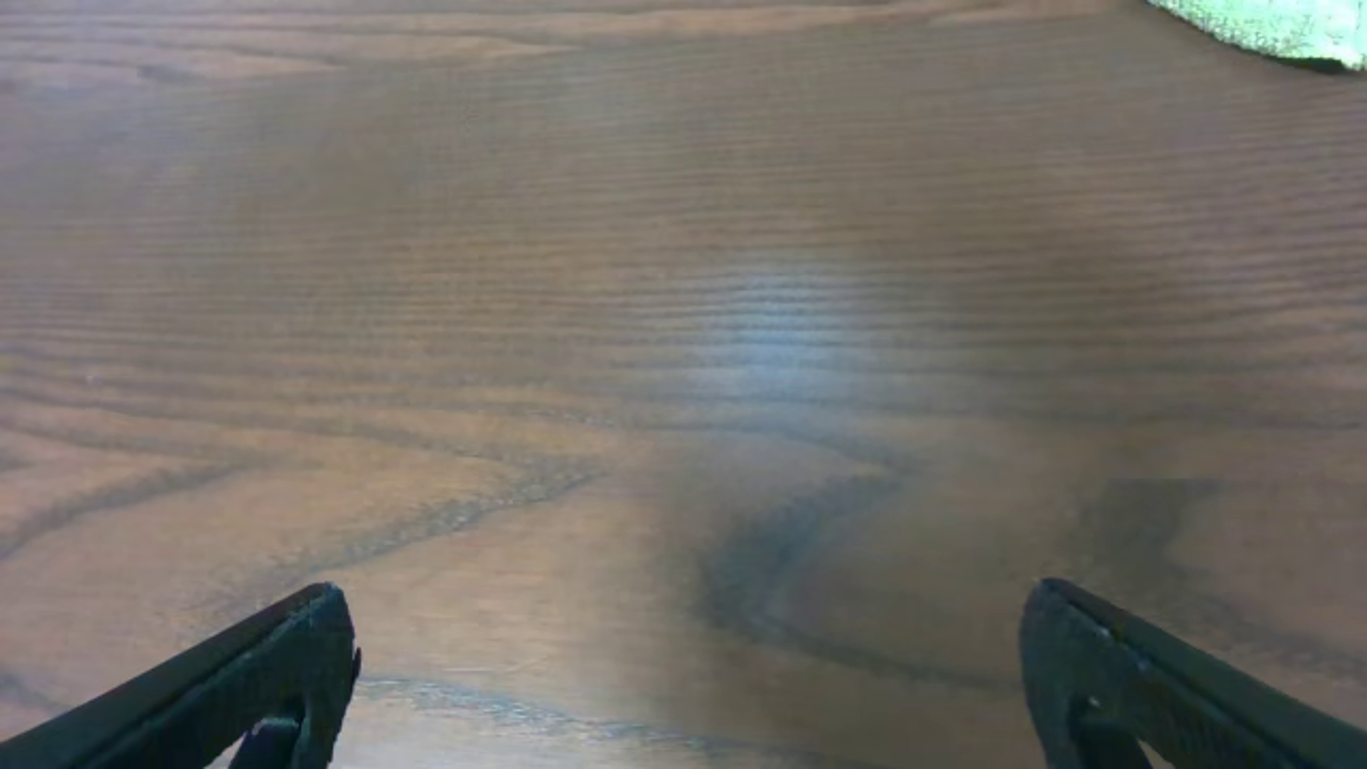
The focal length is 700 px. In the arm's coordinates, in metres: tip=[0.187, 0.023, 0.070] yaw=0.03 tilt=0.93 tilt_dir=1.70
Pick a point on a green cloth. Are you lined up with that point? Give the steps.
Green cloth: pixel (1297, 41)
Where the gripper would land if it went straight down: (725, 687)
Offset right in the picture ≈ 0.192 m
Offset up in the picture ≈ 0.188 m
Picture right, in the arm's axes = (cos(yaw), sin(yaw)) = (cos(0.03), sin(0.03)) = (1.000, 0.030)
Picture up, in the arm's axes = (-sin(yaw), cos(yaw)) = (-0.030, 1.000)
Move = offset right · picture right + offset up · picture up = 0.192 · (1.000, 0.030) + 0.188 · (-0.030, 1.000) = (0.186, 0.194) m
Target = tip + move = (0.187, 0.023) + (0.186, 0.194) = (0.373, 0.217) m
Distance to move = √(0.186² + 0.194²) = 0.269 m
Lined up (within 0.02 m)? 0.269 ≥ 0.02, so no
